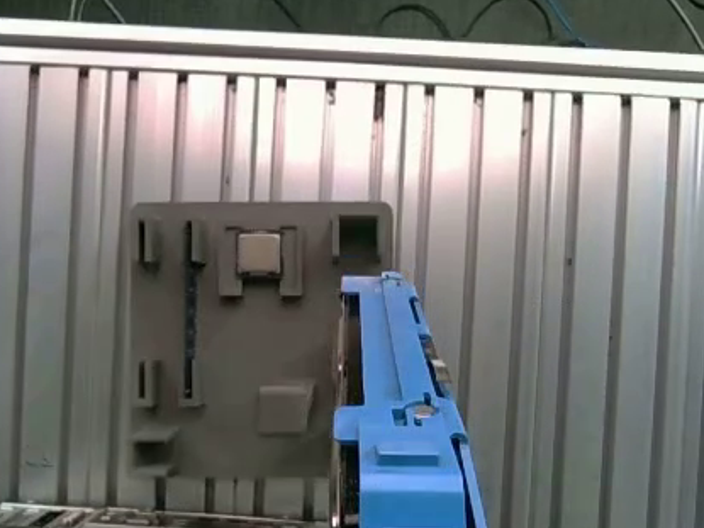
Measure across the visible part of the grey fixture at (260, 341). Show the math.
Real size ~ 21.7 cm
Opposite edges: (260, 204), (260, 477)
Apparent size = 477 - 204 = 273 px
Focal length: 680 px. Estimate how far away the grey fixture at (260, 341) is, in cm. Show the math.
Depth = focal length * real size / apparent size = 680 * 21.7 / 273 = 54.1 cm
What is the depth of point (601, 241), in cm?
54.4
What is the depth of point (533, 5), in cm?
138.1
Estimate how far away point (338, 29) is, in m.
1.381
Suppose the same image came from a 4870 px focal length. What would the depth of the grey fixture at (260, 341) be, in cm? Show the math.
Depth = focal length * real size / apparent size = 4870 * 21.7 / 273 = 387.1 cm
